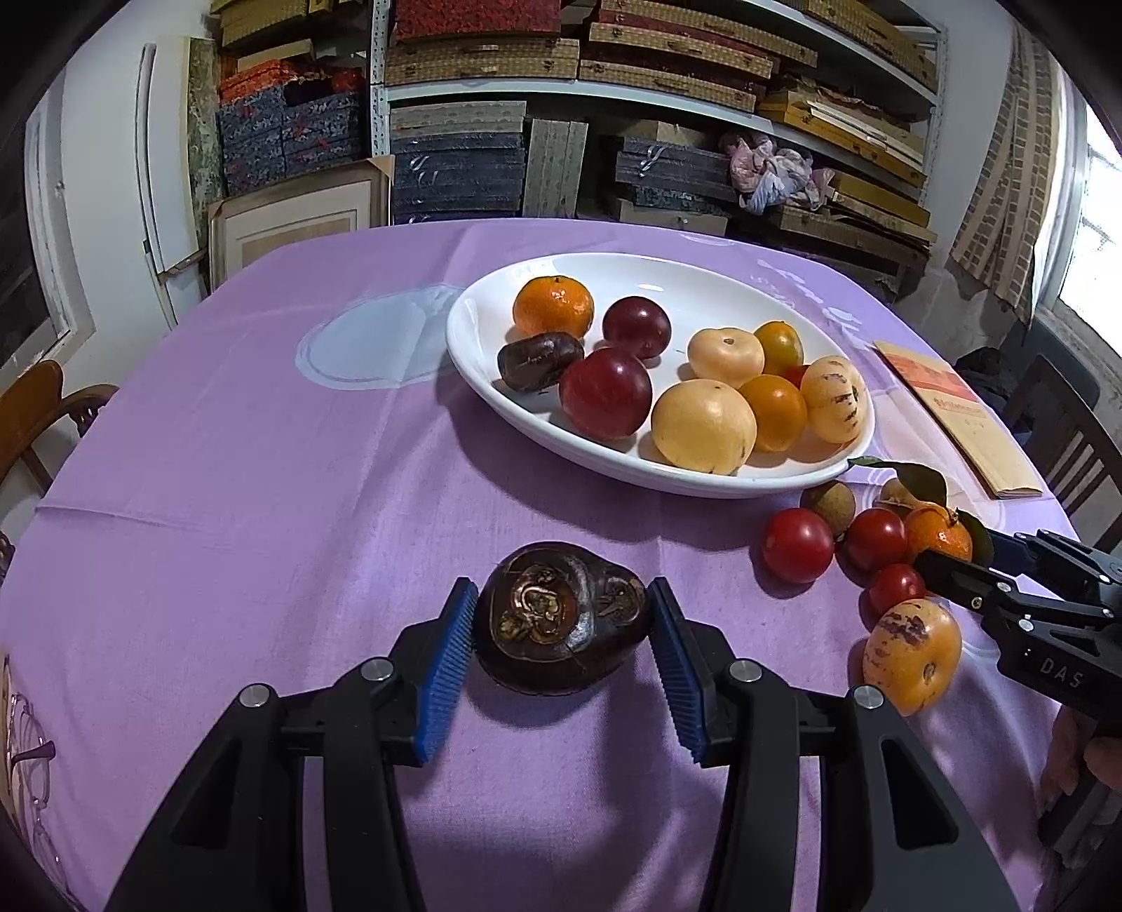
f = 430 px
For a viewer looking at a mirror reflection of this photo, which item sits on the left-hand side, the dark brown fruit at (559, 615) or the round red tomato at (796, 537)? Answer: The round red tomato.
To move the round red tomato at (796, 537) away from the middle of the image, do I slide it left or right? Answer: Right.
Plotting raw top-origin pixel (x, y) centers on a standard y-up chart, which point sits nearer the chart's top, the round red tomato at (796, 537) or the dark purple round fruit at (637, 324)? Answer: The round red tomato.
